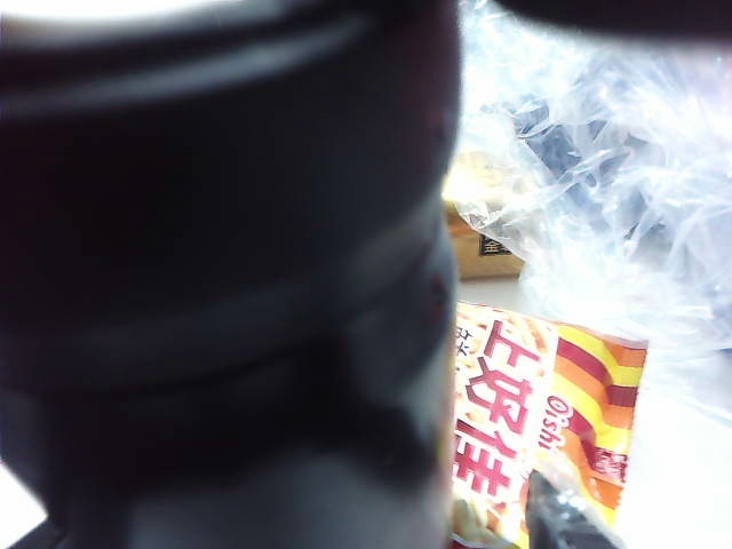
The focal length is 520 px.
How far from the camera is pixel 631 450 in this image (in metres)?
0.217

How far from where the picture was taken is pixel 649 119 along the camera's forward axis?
0.665ft

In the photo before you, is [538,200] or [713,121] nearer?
[713,121]

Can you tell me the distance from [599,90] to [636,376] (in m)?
0.122

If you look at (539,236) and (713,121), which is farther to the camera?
(539,236)

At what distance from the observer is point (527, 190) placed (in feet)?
0.885

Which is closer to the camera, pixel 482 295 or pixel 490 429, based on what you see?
pixel 490 429

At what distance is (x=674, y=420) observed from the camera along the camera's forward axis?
228 millimetres

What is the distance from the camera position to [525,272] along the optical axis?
0.994 feet

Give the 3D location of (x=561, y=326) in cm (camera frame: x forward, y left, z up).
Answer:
(23.2, -8.4, -2.4)

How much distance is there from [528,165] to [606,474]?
0.484ft

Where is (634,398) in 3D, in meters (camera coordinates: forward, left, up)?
(0.218, -0.109, -0.052)

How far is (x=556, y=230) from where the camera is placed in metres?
0.257

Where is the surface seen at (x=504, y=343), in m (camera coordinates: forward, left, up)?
(0.215, -0.055, -0.029)

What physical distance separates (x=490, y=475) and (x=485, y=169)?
0.180 meters

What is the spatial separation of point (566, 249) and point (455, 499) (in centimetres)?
14.0

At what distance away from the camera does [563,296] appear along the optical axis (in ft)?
0.899

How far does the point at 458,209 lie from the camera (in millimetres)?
291

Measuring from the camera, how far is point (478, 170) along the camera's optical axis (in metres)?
0.301

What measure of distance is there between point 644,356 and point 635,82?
0.116 m

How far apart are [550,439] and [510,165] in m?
0.148
